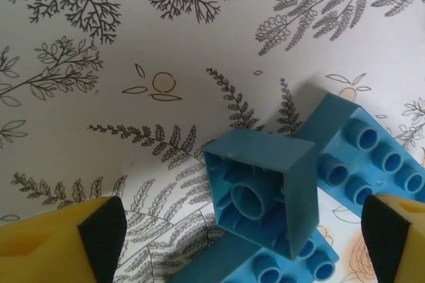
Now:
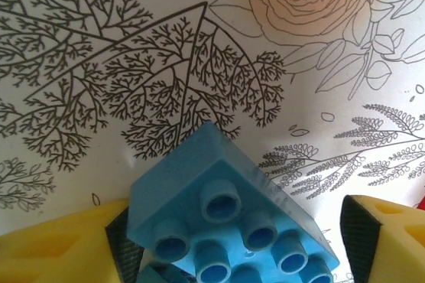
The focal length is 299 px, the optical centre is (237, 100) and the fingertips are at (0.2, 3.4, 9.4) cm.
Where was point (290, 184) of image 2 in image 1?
[309, 26]
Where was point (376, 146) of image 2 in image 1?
out of view
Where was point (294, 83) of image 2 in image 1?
out of view
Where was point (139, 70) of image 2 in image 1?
out of view
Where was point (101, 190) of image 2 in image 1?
[142, 60]
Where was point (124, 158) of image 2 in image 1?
[154, 21]
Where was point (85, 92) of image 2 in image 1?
out of view
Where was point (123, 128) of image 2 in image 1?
out of view
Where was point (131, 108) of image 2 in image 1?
out of view
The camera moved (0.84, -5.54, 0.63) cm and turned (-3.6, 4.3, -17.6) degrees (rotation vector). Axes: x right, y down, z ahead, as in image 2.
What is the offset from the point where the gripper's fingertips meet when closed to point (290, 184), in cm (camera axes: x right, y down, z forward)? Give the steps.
In image 1: (309, 26)
Lens distortion: small
Corrected for the turn = (309, 26) rotated by (3.6, -4.3, 17.6) degrees = (309, 29)
Shift in y = 29 - 184 = -155 px
Pixels from centre = 29 - 100 = -71 px
Depth = (focal length * move down - pixels from centre * move ahead) / shift = (299 * (-5.54) - (-71) * 0.63) / (-155) = (-1656.46 - (-44.73)) / (-155) = -1611.73 / (-155) = 10.4 cm
Right of the camera = (x - centre x) * depth / focal length = (290 - 237) * 10.4 / 299 = 1.8 cm
Down from the camera = (y - centre y) * depth / focal length = (184 - 100) * 10.4 / 299 = 2.9 cm
From the fingertips = (right, down, depth) - fingertips = (1.8, 2.9, 10.4) - (0.2, 3.4, 9.4) = (1.6, -0.5, 1.0) cm
Would the fingertips close on that exact spot? maybe
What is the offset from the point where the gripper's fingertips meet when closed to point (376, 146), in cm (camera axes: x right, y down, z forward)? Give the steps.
In image 1: out of view, so can't triangulate
Estimated depth ~ 10.7 cm
Right of the camera = (x - centre x) * depth / focal length = (376 - 237) * 10.7 / 299 = 5.0 cm
Down from the camera = (y - centre y) * depth / focal length = (146 - 100) * 10.7 / 299 = 1.6 cm
From the fingertips = (right, down, depth) - fingertips = (5.0, 1.6, 10.7) - (0.2, 3.4, 9.4) = (4.8, -1.8, 1.3) cm
Would the fingertips close on that exact spot? no
